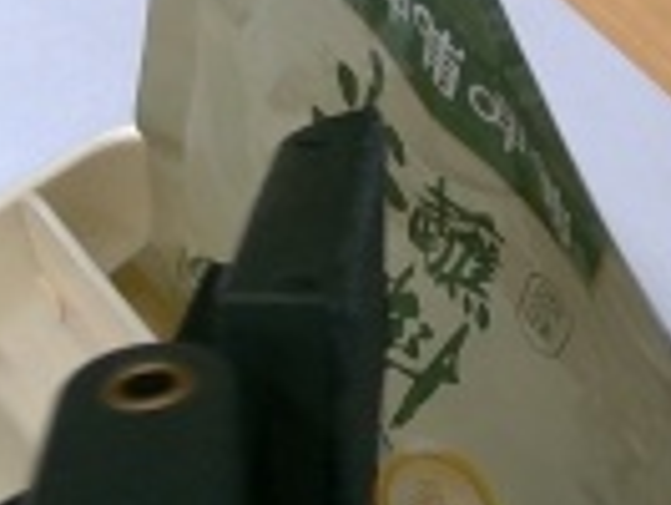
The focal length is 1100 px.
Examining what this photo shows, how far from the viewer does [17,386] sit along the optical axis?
0.832 ft

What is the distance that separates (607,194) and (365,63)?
18.1 cm

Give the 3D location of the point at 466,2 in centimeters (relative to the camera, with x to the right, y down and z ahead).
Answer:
(1.5, -2.9, 12.6)

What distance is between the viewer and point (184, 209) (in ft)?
0.70

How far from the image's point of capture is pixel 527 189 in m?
0.13

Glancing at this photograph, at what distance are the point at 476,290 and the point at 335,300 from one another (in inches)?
2.75

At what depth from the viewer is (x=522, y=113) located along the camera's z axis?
0.404ft

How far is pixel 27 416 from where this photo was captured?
9.92 inches

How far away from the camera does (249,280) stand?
0.246ft

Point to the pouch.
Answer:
(396,98)

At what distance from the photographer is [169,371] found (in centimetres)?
7.2

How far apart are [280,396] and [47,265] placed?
170 millimetres

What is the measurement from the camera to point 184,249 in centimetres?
22.2

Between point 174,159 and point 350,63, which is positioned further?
point 174,159

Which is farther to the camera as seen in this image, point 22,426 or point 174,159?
point 22,426

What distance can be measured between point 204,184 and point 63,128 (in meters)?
0.09

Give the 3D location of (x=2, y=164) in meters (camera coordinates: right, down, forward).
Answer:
(-0.080, -0.022, 0.276)

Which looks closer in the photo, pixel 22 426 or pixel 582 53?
pixel 22 426
